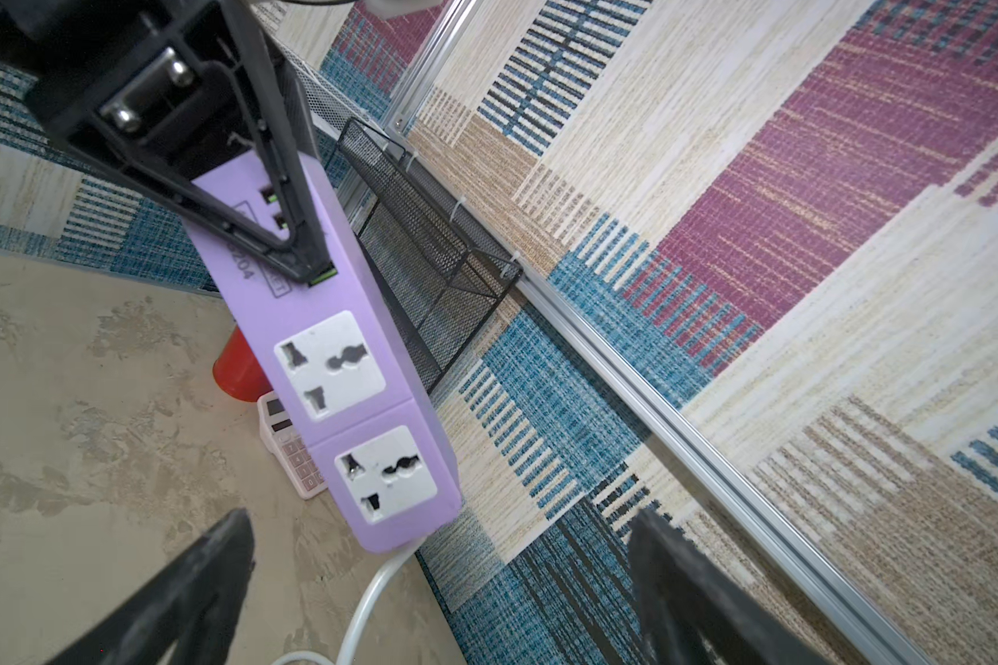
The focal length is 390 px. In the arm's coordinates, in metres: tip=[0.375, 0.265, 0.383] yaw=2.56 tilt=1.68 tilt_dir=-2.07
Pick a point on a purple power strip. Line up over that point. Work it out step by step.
Purple power strip: at (354, 398)
Spot straight below the gripper: below the image
Offset right in the image ≈ -0.030 m
Offset up in the image ≈ 0.060 m
Image right, in the arm's axes = (cos(yaw), sin(yaw)) = (cos(2.56), sin(2.56)) = (-0.836, 0.549)
Image up, in the arm's axes = (-sin(yaw), cos(yaw)) = (-0.549, -0.836)
Move = offset right × image right + offset up × image up = -0.030 × (-0.836, 0.549) + 0.060 × (-0.549, -0.836) = (-0.008, -0.067) m
New position = tip + move = (0.375, 0.265) + (-0.008, -0.067) = (0.367, 0.198) m
Distance to move = √((-0.008)² + (-0.067)²) = 0.067 m
Lined up to begin with (within 0.02 m)? 0.067 ≥ 0.02, so no
